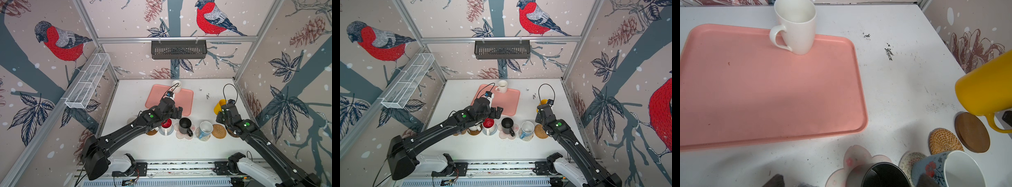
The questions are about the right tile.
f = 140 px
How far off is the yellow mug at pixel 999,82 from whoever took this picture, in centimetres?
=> 21.3
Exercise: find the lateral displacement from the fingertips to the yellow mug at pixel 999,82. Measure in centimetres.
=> right by 23.3
